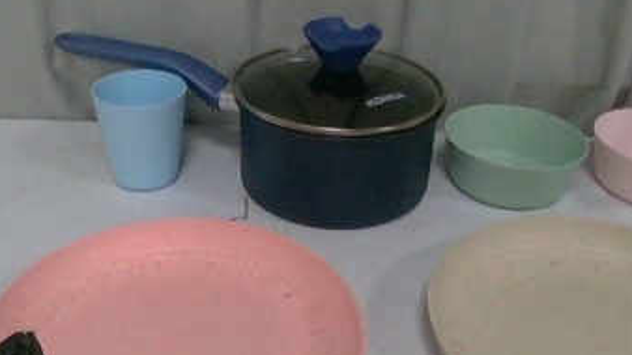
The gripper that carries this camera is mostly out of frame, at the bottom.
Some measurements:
* **fingertip-to-pink plate at (201,339) distance:** 0.38 m
* **required lateral move for the beige plate at (554,311):** Right
* **forward gap from the fingertips along the gripper's pointing direction to the beige plate at (554,311):** 0.31 m
